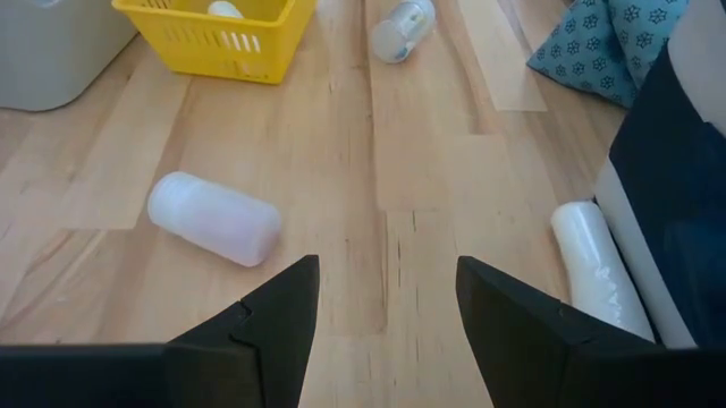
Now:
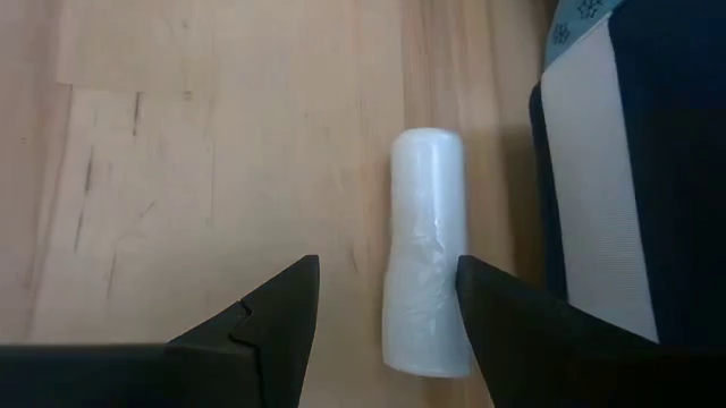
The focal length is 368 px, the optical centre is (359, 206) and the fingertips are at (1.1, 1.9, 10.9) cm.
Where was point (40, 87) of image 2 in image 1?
[373, 212]
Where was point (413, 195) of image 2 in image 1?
[575, 243]
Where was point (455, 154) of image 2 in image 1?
[596, 216]
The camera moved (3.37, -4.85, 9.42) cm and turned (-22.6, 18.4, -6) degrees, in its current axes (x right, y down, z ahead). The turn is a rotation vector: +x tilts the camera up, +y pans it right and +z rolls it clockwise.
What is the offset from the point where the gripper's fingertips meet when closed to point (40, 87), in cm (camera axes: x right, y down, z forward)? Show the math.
Match in image 1: (373, 212)
Lens distortion: small
With the camera's turn undone = (373, 212) rotated by (22.6, -18.4, 6) degrees = (254, 50)
Disparity in x = 254 − 40 = 214 px
Pixels from centre = 254 − 359 = -105 px
Depth = (focal length × move right − pixels from centre × move ahead) / disparity = (368 × 3.37 − (-105) × 9.42) / 214 = (1240.16 − (-989.1)) / 214 = 2229.26 / 214 = 10.4 cm
Right of the camera ≈ -9.2 cm
Down from the camera ≈ -3.4 cm
From the fingertips = (right, down, depth) − fingertips = (-9.2, -3.4, 10.4) − (1.1, 1.9, 10.9) = (-10.3, -5.3, -0.5) cm
Between the fingers? no
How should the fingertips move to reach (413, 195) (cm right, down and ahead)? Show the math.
Match in image 1: (575, 243)
Lens distortion: small
With the camera's turn undone = (575, 243) rotated by (22.6, -18.4, 6) degrees = (443, 113)
Disparity in y = 113 − 195 = -82 px
Pixels from centre = 113 − 206 = -93 px
Depth = (focal length × move down − pixels from centre × move ahead) / disparity = (368 × (-4.85) − (-93) × 9.42) / (-82) = (-1784.8 − (-876.06)) / (-82) = -908.74 / (-82) = 11.1 cm
Right of the camera = (x − centre x) × depth / focal length = (413 − 359) × 11.1 / 368 = 1.6 cm
Down from the camera = (y − centre y) × depth / focal length = (195 − 206) × 11.1 / 368 = -0.3 cm
From the fingertips = (right, down, depth) − fingertips = (1.6, -0.3, 11.1) − (1.1, 1.9, 10.9) = (0.5, -2.2, 0.2) cm
Between the fingers? no
